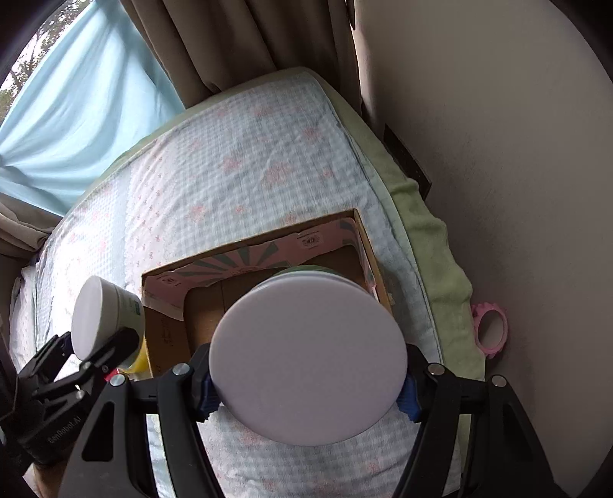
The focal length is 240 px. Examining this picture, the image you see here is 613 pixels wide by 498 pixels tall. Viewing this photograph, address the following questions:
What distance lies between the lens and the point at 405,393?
7.2cm

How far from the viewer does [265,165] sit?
1.329ft

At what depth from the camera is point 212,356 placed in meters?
0.071

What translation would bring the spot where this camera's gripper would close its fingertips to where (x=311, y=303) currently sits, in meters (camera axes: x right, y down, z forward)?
(0.000, -0.024, -0.061)

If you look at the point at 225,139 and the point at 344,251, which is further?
the point at 225,139

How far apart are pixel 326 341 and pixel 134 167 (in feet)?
2.393

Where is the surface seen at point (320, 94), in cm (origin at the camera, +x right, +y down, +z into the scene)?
(3.0, -37.6, 43.0)

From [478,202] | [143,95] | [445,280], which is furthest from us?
[143,95]

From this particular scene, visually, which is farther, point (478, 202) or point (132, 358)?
point (478, 202)

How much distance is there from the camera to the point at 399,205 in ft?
1.122

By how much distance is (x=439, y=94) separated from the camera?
0.313 metres

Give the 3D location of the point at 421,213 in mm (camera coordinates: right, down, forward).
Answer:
(187, -78, 346)

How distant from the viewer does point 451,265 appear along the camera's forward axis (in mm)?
314

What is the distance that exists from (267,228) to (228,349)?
30.9cm

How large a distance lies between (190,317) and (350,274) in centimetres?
26.4

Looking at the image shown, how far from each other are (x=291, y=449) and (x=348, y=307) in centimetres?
32.6

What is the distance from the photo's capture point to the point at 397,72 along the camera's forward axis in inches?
15.38

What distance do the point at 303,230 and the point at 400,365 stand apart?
0.203 meters

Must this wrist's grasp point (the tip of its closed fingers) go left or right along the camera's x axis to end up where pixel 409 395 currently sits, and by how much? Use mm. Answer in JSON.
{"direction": "right", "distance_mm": 35}

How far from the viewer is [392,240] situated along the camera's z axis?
312 millimetres

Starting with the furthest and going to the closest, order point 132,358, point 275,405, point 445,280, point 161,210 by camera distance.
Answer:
point 161,210, point 445,280, point 132,358, point 275,405

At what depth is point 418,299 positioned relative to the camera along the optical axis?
0.939ft

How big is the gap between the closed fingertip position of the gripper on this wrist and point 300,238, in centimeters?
15.5

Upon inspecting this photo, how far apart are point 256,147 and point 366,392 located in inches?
18.17

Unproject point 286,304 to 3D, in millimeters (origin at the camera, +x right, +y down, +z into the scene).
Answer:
(-6, 13, 69)

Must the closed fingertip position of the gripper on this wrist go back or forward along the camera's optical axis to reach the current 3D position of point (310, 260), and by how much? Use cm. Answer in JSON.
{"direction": "forward", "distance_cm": 20.2}

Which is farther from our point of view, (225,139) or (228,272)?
(225,139)
